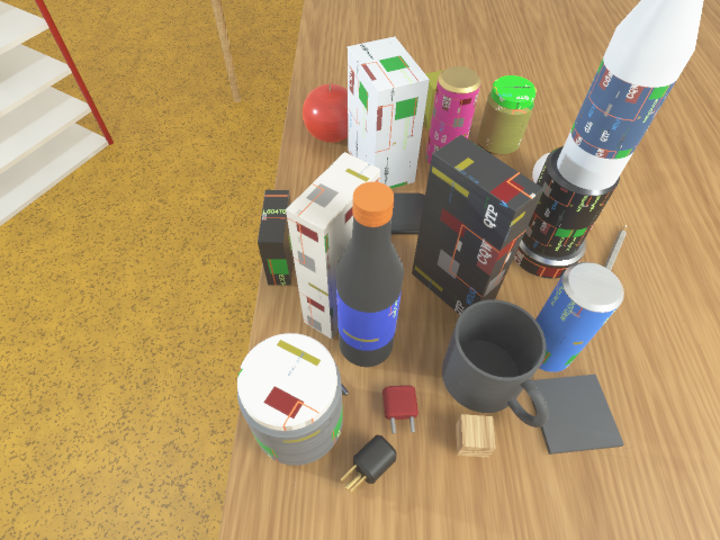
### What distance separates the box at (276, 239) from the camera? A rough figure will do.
approx. 53 cm

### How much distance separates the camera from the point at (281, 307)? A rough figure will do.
approx. 57 cm

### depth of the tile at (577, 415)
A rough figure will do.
approx. 50 cm

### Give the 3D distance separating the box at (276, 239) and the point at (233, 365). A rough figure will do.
approx. 90 cm

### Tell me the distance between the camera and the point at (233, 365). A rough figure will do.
approx. 134 cm

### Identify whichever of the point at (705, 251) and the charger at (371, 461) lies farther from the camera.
the point at (705, 251)

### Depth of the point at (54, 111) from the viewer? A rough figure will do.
approx. 169 cm

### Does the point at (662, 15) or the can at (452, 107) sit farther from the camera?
the can at (452, 107)

